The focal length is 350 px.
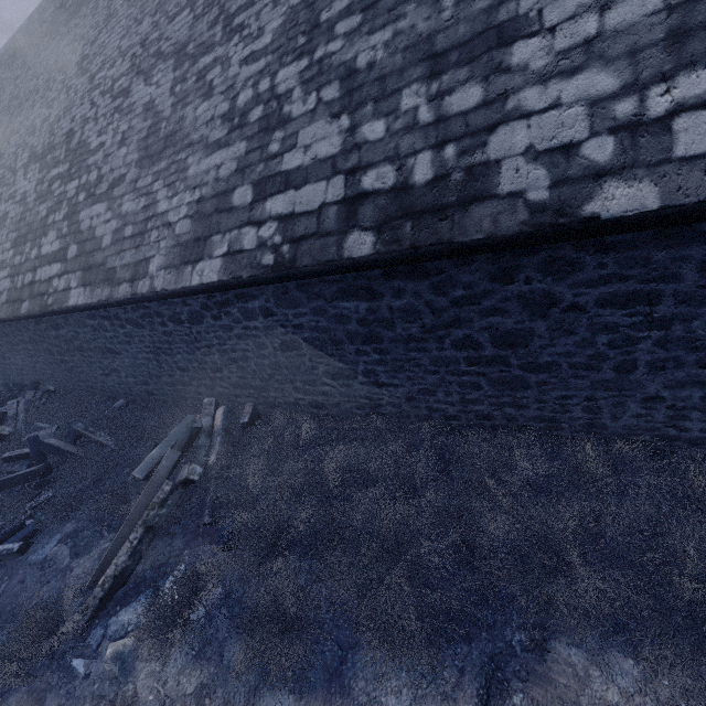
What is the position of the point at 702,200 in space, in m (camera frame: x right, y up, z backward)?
(2.15, 0.94, -2.17)

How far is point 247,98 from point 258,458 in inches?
194

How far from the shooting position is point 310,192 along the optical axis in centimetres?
382

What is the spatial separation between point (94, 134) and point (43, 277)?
304 centimetres

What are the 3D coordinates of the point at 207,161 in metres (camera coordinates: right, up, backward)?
(-2.01, 2.65, -4.89)

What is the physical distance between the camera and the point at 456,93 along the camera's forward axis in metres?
3.12

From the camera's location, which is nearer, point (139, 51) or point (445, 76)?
point (445, 76)

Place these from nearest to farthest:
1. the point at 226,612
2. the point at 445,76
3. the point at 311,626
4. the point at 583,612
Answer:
1. the point at 583,612
2. the point at 445,76
3. the point at 311,626
4. the point at 226,612

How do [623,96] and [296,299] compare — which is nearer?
[623,96]

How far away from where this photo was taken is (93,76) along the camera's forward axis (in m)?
7.63

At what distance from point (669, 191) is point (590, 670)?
138 inches

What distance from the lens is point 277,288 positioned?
4336mm

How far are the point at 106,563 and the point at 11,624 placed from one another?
152 centimetres

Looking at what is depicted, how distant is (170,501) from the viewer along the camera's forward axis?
4.98m

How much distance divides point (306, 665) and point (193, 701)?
1.18 m

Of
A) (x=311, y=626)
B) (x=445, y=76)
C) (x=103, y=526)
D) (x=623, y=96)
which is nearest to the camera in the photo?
(x=623, y=96)

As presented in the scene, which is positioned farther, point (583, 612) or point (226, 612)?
point (226, 612)

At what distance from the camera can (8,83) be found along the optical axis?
10.9 metres

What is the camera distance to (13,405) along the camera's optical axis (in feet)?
32.2

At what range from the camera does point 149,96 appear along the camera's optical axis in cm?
620

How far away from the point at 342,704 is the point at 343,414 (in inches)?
126

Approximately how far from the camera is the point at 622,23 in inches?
100

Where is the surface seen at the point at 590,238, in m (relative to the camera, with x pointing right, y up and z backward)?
(1.84, 0.88, -2.73)
